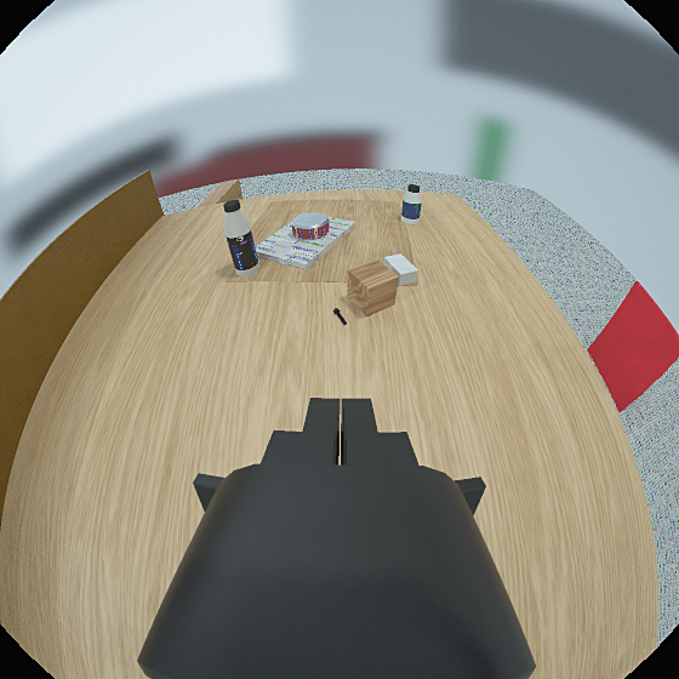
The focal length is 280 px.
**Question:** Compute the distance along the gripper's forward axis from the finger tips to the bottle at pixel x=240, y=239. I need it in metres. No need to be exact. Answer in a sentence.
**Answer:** The fingertips would draw even with the bottle at pixel x=240, y=239 after a forward move of 0.36 metres.

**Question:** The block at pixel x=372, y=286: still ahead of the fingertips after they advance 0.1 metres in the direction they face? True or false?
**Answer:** true

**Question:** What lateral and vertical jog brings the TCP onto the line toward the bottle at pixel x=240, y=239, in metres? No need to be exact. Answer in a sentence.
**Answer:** To center the bottle at pixel x=240, y=239 on the tool axis, the gripper moves 0.18 metres to the left and 0.14 metres up.

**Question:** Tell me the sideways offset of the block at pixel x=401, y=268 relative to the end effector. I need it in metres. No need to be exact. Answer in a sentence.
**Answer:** The sideways correction needed to align the end effector with the block at pixel x=401, y=268 is 0.11 metres to the right.

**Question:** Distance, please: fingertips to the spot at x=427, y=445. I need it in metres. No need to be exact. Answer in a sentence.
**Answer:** The spot at x=427, y=445 lies roughly 0.21 metres from the fingertips.

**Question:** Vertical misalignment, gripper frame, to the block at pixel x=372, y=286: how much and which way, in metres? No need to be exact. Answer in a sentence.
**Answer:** Aligning the fingers with the block at pixel x=372, y=286, as seen in the wrist camera, takes a vertical move of 0.05 metres up.

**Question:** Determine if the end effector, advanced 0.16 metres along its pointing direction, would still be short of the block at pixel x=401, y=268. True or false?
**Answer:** true

